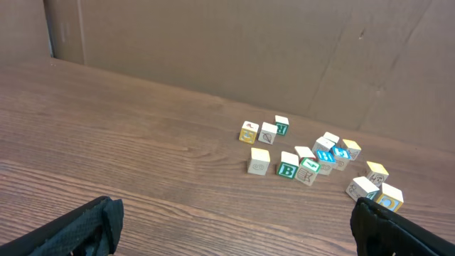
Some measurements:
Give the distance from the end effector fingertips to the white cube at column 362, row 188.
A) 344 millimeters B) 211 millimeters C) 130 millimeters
A)

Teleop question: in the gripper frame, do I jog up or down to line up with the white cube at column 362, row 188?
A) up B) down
B)

